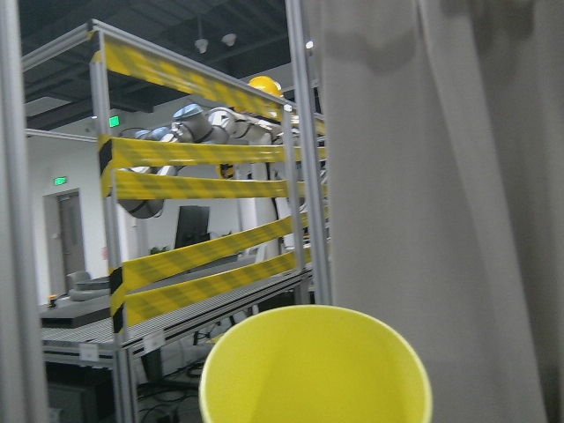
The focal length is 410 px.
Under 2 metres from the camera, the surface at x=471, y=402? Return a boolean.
true

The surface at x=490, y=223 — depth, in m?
0.626 metres

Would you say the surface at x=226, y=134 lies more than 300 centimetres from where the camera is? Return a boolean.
false

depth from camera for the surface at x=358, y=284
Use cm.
74.3 centimetres

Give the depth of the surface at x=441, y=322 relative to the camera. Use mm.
700 millimetres

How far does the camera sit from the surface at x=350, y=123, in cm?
74.9 centimetres

